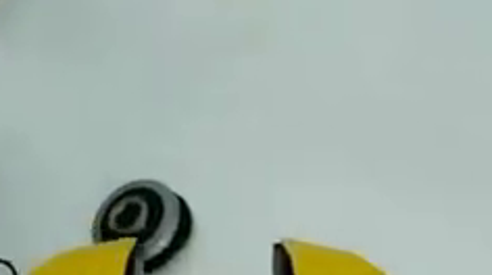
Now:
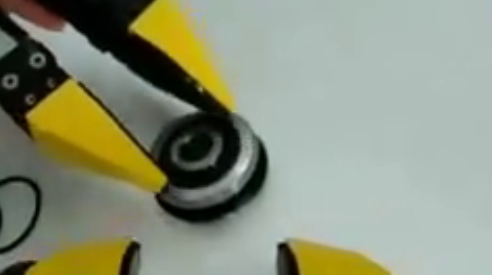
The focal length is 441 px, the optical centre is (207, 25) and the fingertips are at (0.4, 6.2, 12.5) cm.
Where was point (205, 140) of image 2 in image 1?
[135, 208]
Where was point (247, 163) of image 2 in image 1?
[170, 221]
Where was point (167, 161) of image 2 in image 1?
[108, 229]
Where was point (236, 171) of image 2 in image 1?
[163, 229]
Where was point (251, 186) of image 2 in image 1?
[177, 241]
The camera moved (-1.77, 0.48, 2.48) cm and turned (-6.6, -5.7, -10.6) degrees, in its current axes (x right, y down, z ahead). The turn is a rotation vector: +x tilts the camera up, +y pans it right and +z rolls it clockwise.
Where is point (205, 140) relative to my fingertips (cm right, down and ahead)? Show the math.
Same point in image 1: (135, 208)
Lens distortion: too large to triangulate
Depth ≈ 15.3 cm
Right of the camera = (x - centre x) × depth / focal length = (205 - 207) × 15.3 / 441 = -0.1 cm
Down from the camera = (y - centre y) × depth / focal length = (140 - 25) × 15.3 / 441 = 4.0 cm
From the fingertips = (right, down, depth) - fingertips = (-0.1, 4.0, 15.3) - (0.4, 6.2, 12.5) = (-0.5, -2.2, 2.8) cm
Between the fingers? no
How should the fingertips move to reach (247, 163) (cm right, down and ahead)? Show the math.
Same point in image 1: (170, 221)
Lens distortion: too large to triangulate
Depth ≈ 14.3 cm
Right of the camera = (x - centre x) × depth / focal length = (247 - 207) × 14.3 / 441 = 1.3 cm
Down from the camera = (y - centre y) × depth / focal length = (163 - 25) × 14.3 / 441 = 4.5 cm
From the fingertips = (right, down, depth) - fingertips = (1.3, 4.5, 14.3) - (0.4, 6.2, 12.5) = (0.9, -1.7, 1.8) cm
Between the fingers? no
